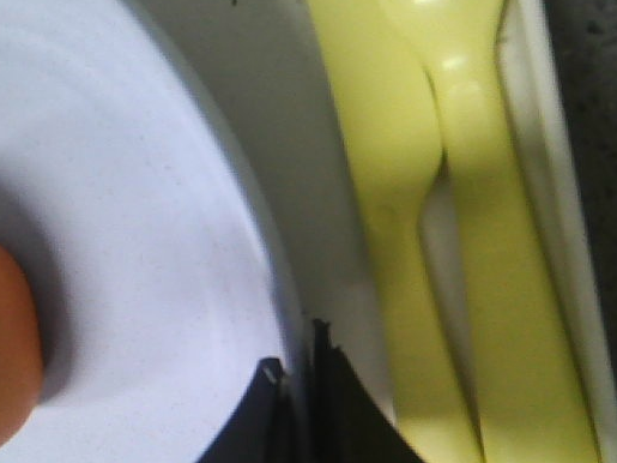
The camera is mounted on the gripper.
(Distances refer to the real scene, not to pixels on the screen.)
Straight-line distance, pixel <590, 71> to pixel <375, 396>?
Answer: Straight-line distance, pixel <590, 71> to pixel <375, 396>: 81 mm.
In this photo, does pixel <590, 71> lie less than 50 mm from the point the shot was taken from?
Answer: Nope
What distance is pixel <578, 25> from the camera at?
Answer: Looking through the camera, pixel <578, 25> is about 111 mm away.
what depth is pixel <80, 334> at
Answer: From the lens, pixel <80, 334> is about 172 mm away.
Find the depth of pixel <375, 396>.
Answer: Pixel <375, 396> appears at a camera distance of 137 mm.
